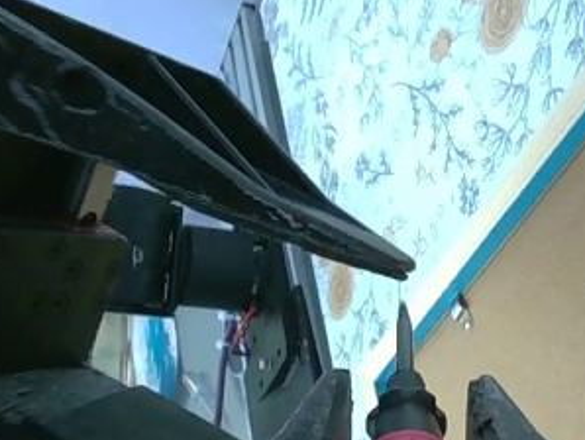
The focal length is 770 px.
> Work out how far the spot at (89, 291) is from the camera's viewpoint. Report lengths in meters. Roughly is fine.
The depth is 0.22 meters.
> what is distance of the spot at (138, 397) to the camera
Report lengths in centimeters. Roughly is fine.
Depth: 22 centimeters.
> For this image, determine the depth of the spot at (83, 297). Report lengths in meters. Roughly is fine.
Its depth is about 0.22 meters.
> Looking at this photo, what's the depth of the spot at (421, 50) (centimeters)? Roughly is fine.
I'd estimate 43 centimeters.
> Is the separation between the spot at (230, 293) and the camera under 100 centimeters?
Yes.
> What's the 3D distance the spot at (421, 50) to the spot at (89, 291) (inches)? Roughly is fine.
About 11 inches.
